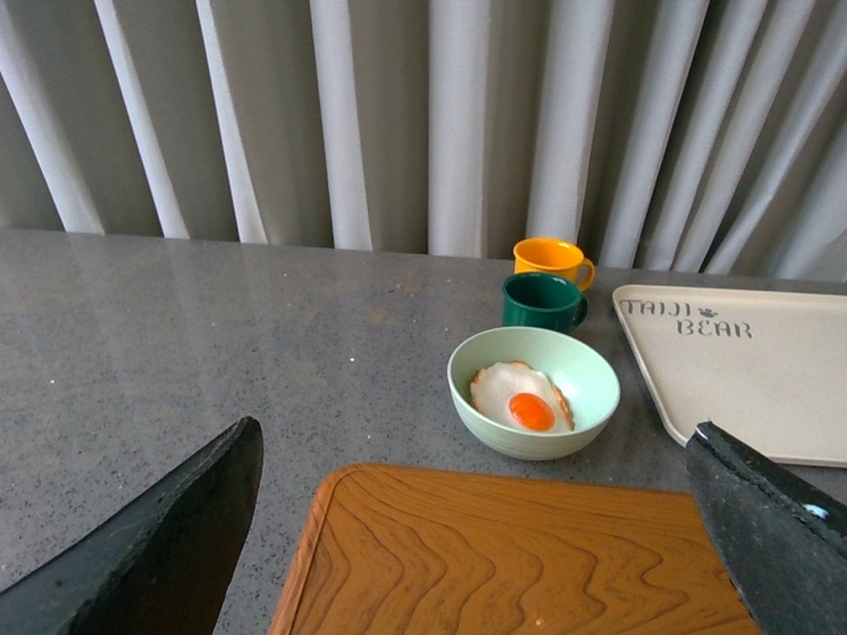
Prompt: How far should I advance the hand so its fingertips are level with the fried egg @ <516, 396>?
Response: 0.257 m

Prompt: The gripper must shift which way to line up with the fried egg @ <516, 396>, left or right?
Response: right

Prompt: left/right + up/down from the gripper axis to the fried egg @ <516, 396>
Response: 0.066 m right, then 0.188 m down

